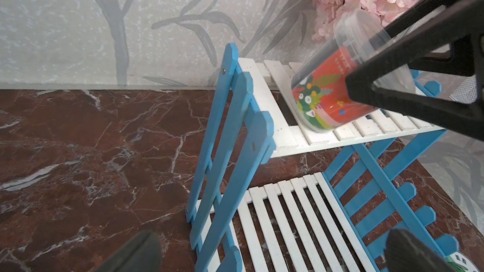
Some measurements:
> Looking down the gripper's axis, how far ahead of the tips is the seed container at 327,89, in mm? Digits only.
85
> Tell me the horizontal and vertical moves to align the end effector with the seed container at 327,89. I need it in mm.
37 right; 27 up
